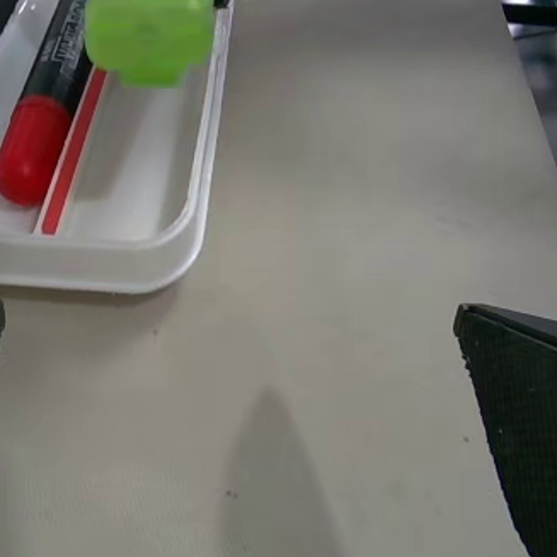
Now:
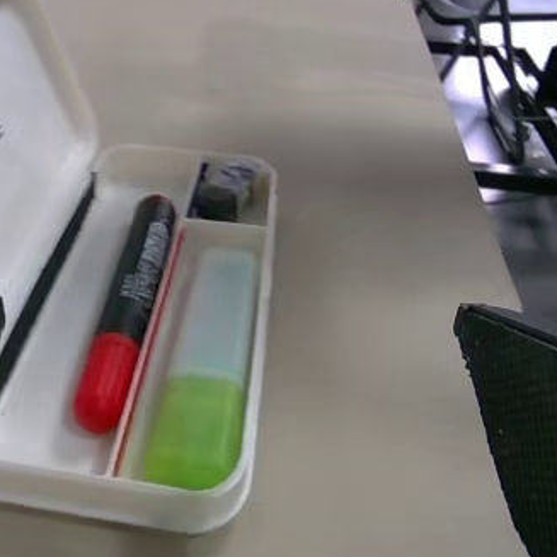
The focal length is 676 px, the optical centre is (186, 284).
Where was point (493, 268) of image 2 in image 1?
[492, 50]
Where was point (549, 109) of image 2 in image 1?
out of view
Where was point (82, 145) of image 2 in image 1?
out of view
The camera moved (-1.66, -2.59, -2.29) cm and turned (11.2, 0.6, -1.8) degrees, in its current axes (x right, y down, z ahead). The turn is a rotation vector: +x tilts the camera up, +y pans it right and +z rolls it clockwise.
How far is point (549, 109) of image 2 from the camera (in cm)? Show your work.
Match in image 1: out of view, so can't triangulate
Estimated depth ≈ 139.7 cm
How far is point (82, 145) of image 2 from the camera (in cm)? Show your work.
Match in image 1: out of view, so can't triangulate
Estimated depth ≈ 28.5 cm
